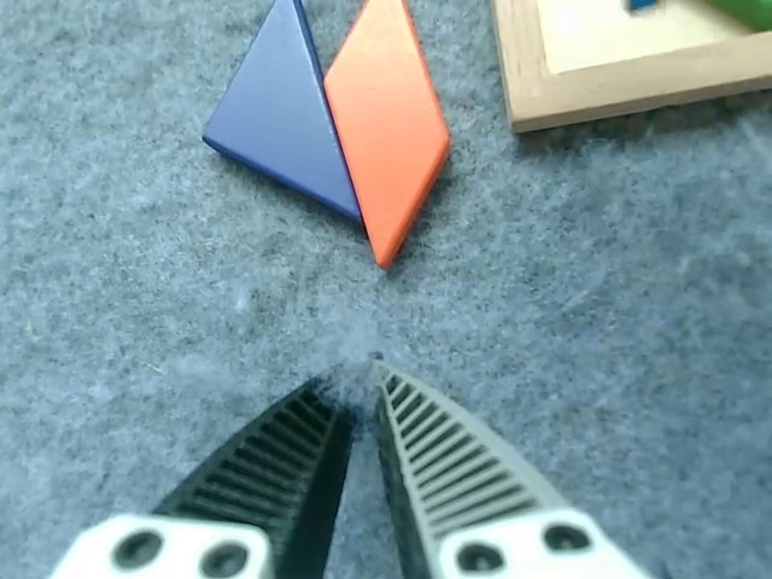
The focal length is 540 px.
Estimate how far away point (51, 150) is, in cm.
15.7
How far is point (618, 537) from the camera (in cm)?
12.7
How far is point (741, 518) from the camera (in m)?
0.12
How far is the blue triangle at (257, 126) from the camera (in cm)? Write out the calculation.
Actual size ≈ 3.3 cm
Opposite edges: (206, 140), (328, 107)
Size in the image = sqrt((328 - 206)^2 + (140 - 107)^2) = 126 px
Distance from the camera = focal length * actual size / size in the image = 540 * 3.3 / 126 = 14.1 cm
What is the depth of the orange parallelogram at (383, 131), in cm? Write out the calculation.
Actual size ≈ 2.5 cm
Opposite edges: (341, 144), (441, 115)
Size in the image = sqrt((441 - 341)^2 + (144 - 115)^2) = 104 px
Distance from the camera = focal length * actual size / size in the image = 540 * 2.5 / 104 = 13.0 cm
